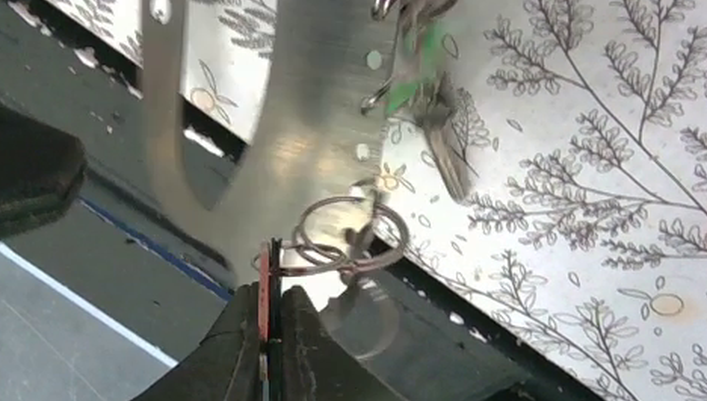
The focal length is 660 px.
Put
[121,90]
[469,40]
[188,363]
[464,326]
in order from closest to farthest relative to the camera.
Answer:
[188,363], [469,40], [121,90], [464,326]

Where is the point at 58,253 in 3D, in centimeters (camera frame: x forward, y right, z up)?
(27.5, -13.0, -2.3)

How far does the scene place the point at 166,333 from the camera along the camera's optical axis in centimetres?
28.7

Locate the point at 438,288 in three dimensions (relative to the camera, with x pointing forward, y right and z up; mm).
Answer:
(235, 29, -31)

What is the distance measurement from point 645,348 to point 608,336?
0.012 metres

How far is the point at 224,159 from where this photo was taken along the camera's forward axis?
0.222 m

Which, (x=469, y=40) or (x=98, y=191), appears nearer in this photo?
(x=469, y=40)

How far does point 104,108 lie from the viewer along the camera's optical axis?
0.224 meters

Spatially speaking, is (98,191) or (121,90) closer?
(121,90)

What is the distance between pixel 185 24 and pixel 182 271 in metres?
0.106

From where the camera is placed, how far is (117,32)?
0.671 ft

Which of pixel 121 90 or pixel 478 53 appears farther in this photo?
pixel 121 90

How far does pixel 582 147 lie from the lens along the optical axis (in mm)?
190

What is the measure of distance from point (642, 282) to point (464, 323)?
0.195ft

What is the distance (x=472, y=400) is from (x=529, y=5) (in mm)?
155

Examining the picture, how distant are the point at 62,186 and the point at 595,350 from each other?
0.191 meters

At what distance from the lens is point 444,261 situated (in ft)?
0.739

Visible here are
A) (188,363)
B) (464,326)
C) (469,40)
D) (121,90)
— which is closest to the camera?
(188,363)

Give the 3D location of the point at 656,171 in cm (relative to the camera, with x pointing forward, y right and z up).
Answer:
(18.9, 8.2, 0.8)

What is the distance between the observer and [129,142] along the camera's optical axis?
0.753 feet

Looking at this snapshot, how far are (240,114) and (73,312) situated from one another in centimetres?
15.3

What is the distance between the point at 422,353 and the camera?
0.251 metres

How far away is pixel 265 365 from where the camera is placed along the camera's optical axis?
0.323ft
